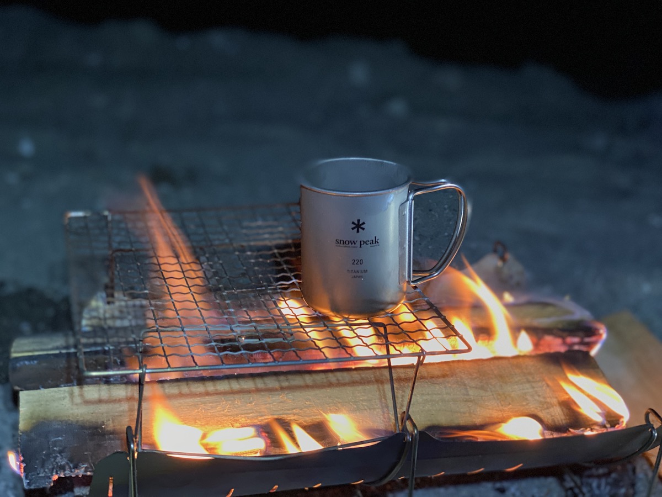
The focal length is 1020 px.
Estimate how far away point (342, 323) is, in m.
0.572
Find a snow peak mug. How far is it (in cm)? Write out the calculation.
Position in the image: (364, 236)
Endpoints: (341, 315), (384, 160)
Size in the image = √((384 − 341)² + (315 − 160)²) = 161 px
Physical size ≈ 9.0 cm
Distance = focal length × physical size ÷ size in the image = 1020 × 9.0 ÷ 161 = 57.0 cm
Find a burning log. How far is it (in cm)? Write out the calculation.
Position in the image: (311, 402)
Endpoints: (19, 430), (603, 379)
Size in the image = √((603 − 19)² + (430 − 379)²) = 586 px
Physical size ≈ 35.9 cm
Distance = focal length × physical size ÷ size in the image = 1020 × 35.9 ÷ 586 = 62.5 cm
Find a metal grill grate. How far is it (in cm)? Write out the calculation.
Position in the image: (221, 300)
Endpoints: (72, 274), (469, 347)
Size in the image = √((469 − 72)² + (347 − 274)²) = 404 px
Physical size ≈ 26.0 cm
Distance = focal length × physical size ÷ size in the image = 1020 × 26.0 ÷ 404 = 65.6 cm
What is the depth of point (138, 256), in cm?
69.9
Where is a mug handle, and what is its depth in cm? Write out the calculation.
Position in the image: (456, 234)
Endpoints: (427, 280), (443, 179)
Size in the image = √((443 − 427)² + (280 − 179)²) = 102 px
Physical size ≈ 5.8 cm
Distance = focal length × physical size ÷ size in the image = 1020 × 5.8 ÷ 102 = 58.0 cm
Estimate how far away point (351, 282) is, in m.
0.572
